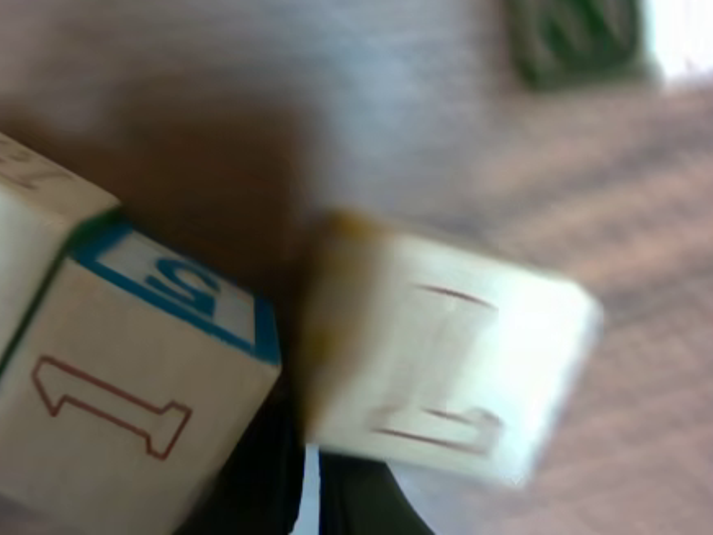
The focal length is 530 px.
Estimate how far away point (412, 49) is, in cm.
8.7
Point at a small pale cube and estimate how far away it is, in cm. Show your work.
Pixel: (143, 372)
Endpoints: (23, 337), (229, 452)
Apparent size = sqrt((229 - 23)^2 + (452 - 337)^2) = 236 px
Real size ≈ 2.7 cm
Distance from the camera = focal length * real size / apparent size = 530 * 2.7 / 236 = 6.1 cm
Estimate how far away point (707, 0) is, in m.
0.089
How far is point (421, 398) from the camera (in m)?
0.063
